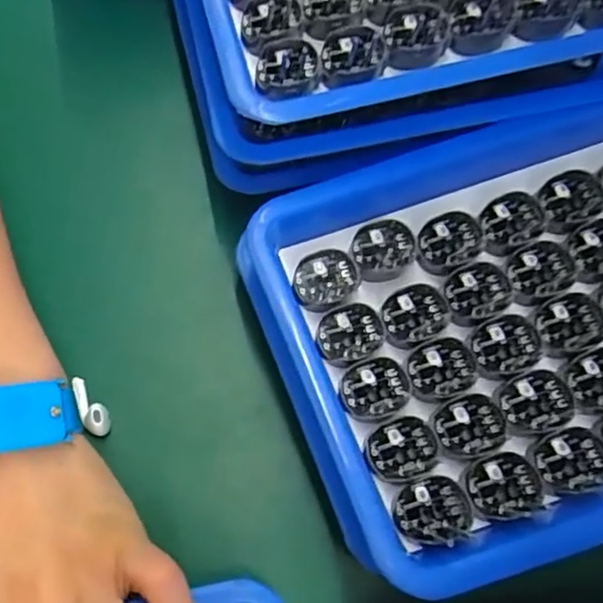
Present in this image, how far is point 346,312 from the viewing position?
27.7cm

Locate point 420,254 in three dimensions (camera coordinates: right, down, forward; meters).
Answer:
(0.050, -0.020, 0.294)

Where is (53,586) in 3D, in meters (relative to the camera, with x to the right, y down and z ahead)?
(-0.093, 0.107, 0.210)

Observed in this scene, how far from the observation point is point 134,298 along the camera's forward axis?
339mm

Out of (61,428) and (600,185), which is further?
(600,185)

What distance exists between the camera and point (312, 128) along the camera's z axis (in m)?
0.296

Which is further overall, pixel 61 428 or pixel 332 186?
pixel 332 186

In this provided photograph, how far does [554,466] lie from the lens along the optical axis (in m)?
0.265

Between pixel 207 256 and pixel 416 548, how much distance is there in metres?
0.177

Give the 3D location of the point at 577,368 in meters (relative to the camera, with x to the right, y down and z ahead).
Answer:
(0.111, 0.029, 0.282)

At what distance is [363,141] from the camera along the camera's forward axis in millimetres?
297

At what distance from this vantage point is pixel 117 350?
0.323m

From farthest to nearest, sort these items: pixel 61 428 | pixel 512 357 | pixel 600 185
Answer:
pixel 600 185 → pixel 512 357 → pixel 61 428

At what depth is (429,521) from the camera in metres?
0.249

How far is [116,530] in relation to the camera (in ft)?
0.780

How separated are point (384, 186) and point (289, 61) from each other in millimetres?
70

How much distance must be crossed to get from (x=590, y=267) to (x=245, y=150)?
16.0cm

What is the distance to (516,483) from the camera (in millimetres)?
260

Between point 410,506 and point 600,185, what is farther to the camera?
point 600,185

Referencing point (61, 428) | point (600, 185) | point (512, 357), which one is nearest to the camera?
point (61, 428)

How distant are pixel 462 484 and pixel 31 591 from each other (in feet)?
0.563

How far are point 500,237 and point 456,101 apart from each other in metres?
0.065
